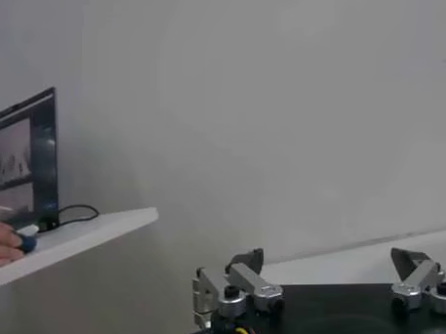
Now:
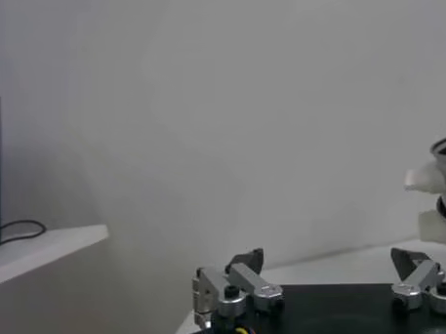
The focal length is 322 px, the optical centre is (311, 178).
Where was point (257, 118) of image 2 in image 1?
[297, 104]
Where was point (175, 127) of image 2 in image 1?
[216, 114]
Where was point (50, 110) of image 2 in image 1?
[100, 101]
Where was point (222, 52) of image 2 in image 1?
[262, 38]
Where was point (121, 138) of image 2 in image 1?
[165, 126]
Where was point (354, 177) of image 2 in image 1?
[396, 163]
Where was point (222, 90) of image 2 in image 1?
[262, 76]
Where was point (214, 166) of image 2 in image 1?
[254, 153]
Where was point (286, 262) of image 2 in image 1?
[325, 249]
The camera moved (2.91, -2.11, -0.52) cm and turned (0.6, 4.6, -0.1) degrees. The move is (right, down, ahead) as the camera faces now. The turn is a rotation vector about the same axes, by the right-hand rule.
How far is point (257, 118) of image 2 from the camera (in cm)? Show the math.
Match in image 1: (297, 104)
Lens distortion: small
Without the rotation = (297, 104) rotated by (-0.6, -4.6, 0.1) degrees = (271, 107)
Parallax in x = 271 - 257 = 14 px
Pixels from centre = 271 - 311 = -40 px
Depth = (focal length · move right - pixels from centre · move ahead) / parallax = (322 · 2.91 - (-40) · (-0.52)) / 14 = (937.02 - 20.8) / 14 = 916.22 / 14 = 65.4 cm
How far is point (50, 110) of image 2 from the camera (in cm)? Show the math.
Match in image 1: (100, 101)
Lens distortion: small
Without the rotation = (100, 101) rotated by (-0.6, -4.6, 0.1) degrees = (62, 100)
Parallax in x = 62 - 50 = 12 px
Pixels from centre = 62 - 311 = -249 px
Depth = (focal length · move right - pixels from centre · move ahead) / parallax = (322 · 2.91 - (-249) · (-0.52)) / 12 = (937.02 - 129.48) / 12 = 807.54 / 12 = 67.3 cm
